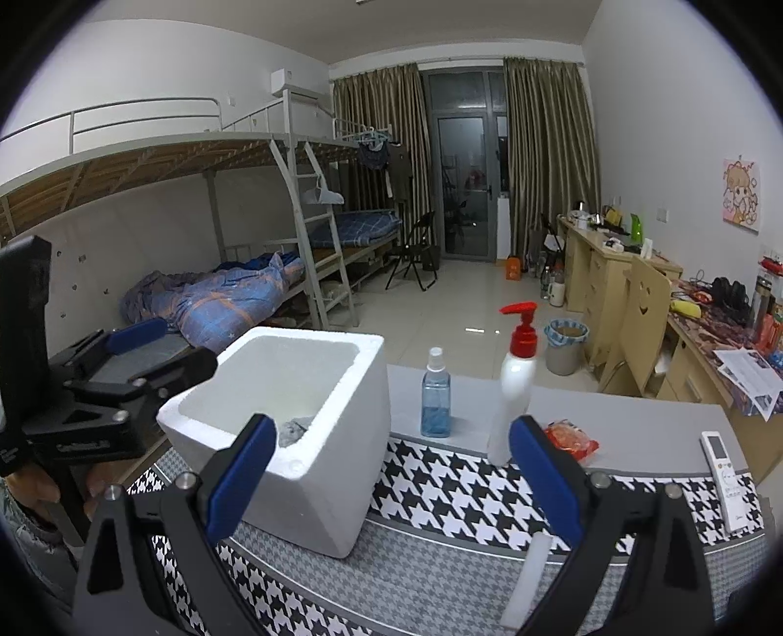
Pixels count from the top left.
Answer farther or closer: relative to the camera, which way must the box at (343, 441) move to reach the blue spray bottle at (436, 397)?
Farther.
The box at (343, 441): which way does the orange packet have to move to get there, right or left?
Left.
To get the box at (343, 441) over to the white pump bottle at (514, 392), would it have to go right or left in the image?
Right.
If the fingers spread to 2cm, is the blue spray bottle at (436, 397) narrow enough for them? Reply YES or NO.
NO.
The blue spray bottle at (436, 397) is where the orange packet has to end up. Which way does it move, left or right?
Left.
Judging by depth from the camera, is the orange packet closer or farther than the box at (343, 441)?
Farther.
